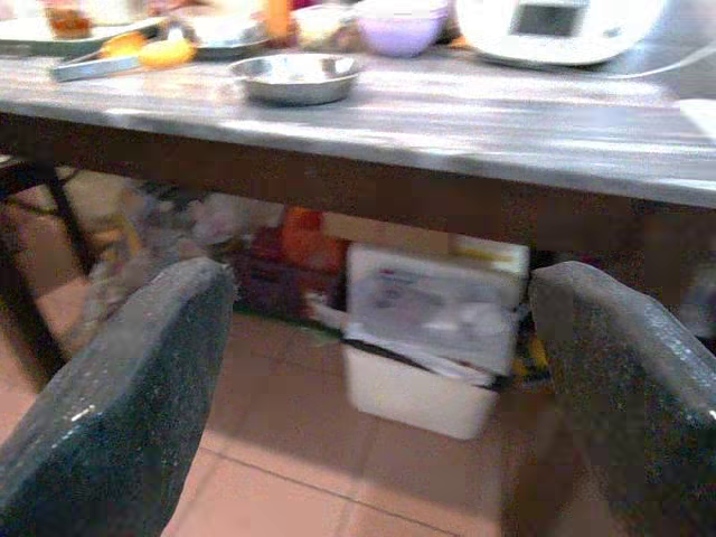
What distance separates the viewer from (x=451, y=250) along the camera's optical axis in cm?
100.7

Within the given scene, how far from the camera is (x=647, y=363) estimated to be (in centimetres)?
6.4

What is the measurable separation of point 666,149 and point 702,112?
0.543ft

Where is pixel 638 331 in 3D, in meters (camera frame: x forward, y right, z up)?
(0.068, 0.043, -0.011)

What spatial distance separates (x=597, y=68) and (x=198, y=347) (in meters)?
0.79

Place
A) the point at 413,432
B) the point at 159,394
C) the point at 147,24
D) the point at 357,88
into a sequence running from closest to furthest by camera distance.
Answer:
the point at 159,394 → the point at 357,88 → the point at 147,24 → the point at 413,432

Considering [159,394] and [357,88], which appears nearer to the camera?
[159,394]

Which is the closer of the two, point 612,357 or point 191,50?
point 612,357

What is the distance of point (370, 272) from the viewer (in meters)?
1.01

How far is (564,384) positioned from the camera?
0.09 meters

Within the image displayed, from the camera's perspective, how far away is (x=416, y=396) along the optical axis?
2.963ft

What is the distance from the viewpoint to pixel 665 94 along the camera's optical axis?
22.57 inches

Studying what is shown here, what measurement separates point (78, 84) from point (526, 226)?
0.56 meters

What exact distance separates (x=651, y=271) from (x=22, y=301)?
1.04 meters

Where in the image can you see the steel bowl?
[292,76]

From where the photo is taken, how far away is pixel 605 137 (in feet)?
1.44

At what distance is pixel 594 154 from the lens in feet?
1.30

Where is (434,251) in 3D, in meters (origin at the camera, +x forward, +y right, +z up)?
(1.004, 0.171, 0.021)
